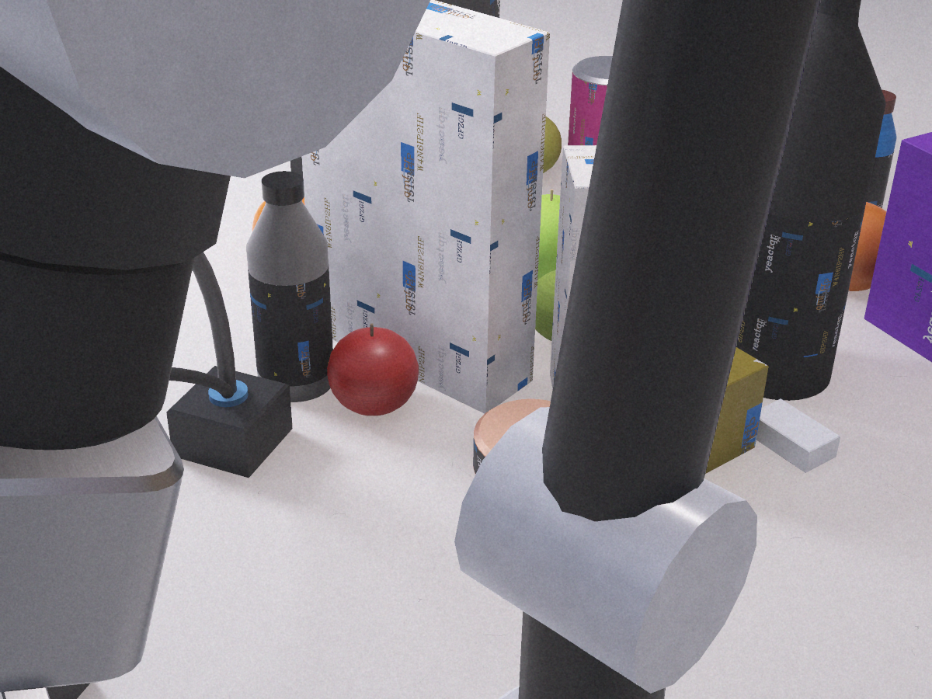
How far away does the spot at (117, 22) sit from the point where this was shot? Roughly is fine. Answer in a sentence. It's roughly 215 mm from the lens.
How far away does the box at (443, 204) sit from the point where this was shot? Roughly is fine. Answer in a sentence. It's roughly 921 mm from the lens.
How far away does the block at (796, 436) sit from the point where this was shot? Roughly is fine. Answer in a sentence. It's roughly 937 mm from the lens.
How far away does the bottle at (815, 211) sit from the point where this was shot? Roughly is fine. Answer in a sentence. It's roughly 921 mm from the lens.
